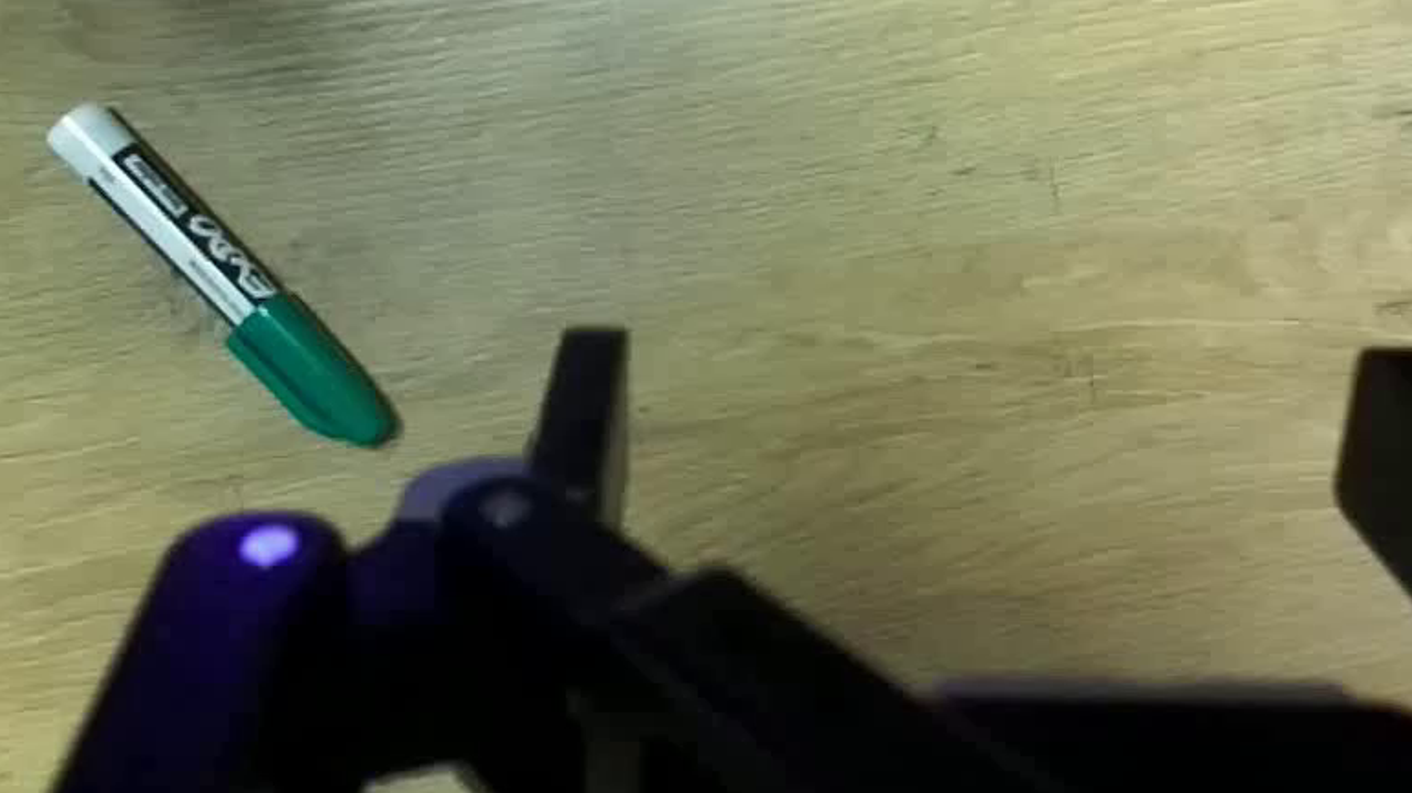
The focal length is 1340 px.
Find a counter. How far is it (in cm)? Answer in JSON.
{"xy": [901, 59], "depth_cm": 41.2}
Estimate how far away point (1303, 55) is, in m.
0.42
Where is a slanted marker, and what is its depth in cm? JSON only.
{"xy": [226, 277], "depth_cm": 38.4}
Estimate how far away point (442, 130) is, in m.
0.40
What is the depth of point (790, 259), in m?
0.41
